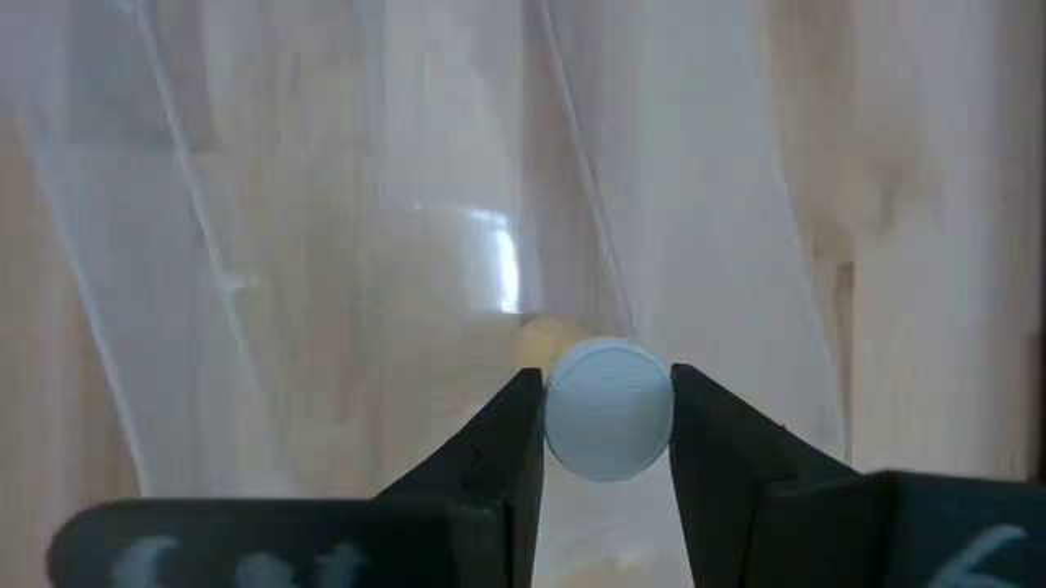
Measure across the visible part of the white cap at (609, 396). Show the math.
Actual size ≈ 2.6 cm
Opposite edges: (603, 481), (614, 339)
Size in the image = √((614 - 603)² + (481 - 339)²) = 142 px
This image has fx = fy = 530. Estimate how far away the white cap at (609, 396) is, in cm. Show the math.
Distance from the camera = focal length × actual size / size in the image = 530 × 2.6 / 142 = 9.7 cm
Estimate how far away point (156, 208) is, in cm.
15.2
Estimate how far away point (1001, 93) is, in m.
0.220
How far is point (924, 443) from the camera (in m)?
0.212
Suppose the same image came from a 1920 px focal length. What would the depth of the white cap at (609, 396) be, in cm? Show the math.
Distance from the camera = focal length × actual size / size in the image = 1920 × 2.6 / 142 = 35.2 cm
